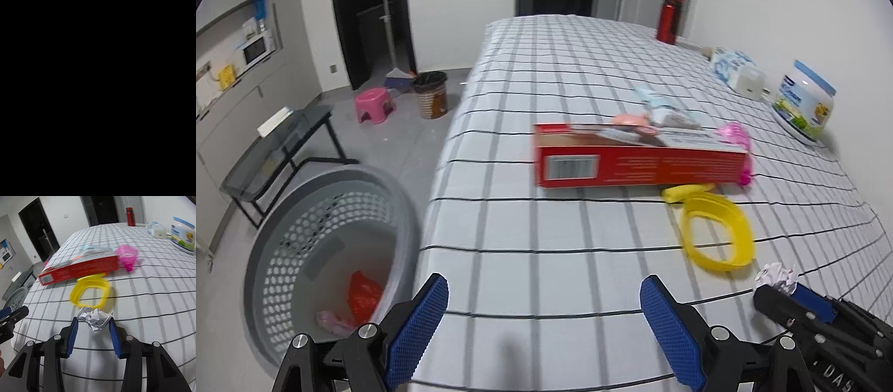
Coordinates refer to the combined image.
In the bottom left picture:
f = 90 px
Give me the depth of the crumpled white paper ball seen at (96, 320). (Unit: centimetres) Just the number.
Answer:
10.4
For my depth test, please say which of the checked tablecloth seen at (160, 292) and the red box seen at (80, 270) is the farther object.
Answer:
red box
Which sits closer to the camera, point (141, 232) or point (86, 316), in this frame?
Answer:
point (86, 316)
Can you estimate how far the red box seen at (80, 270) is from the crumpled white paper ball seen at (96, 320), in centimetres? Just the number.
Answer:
13.5
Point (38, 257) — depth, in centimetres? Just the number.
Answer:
238.4
